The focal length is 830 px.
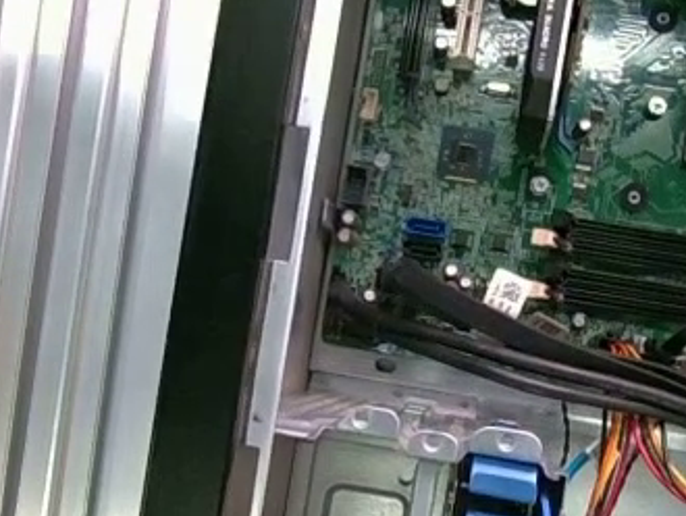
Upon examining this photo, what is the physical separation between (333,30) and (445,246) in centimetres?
15.2

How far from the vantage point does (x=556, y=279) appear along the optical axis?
32.0cm

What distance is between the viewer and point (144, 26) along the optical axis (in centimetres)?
39.4

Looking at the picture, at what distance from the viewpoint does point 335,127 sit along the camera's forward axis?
33.0 centimetres

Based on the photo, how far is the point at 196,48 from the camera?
38.9 cm

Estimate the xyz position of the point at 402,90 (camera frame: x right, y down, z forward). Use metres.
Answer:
(0.026, -0.069, 0.352)

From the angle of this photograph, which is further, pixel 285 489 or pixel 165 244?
pixel 165 244

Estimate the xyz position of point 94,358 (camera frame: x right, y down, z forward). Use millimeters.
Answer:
(-111, 46, 381)

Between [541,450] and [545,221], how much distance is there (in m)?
0.16

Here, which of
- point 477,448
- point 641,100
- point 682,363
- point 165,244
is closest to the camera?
point 477,448

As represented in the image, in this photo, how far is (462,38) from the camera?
1.114 feet

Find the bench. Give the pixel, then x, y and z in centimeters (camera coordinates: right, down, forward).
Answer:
[42,269], at (-13.4, 0.6, 39.0)

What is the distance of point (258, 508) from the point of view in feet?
0.63

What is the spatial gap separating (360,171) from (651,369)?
14.4 cm

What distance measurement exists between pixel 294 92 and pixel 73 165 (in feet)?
0.73

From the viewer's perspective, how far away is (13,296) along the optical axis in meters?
0.39

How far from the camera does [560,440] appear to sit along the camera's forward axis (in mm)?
298

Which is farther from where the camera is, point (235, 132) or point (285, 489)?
point (285, 489)
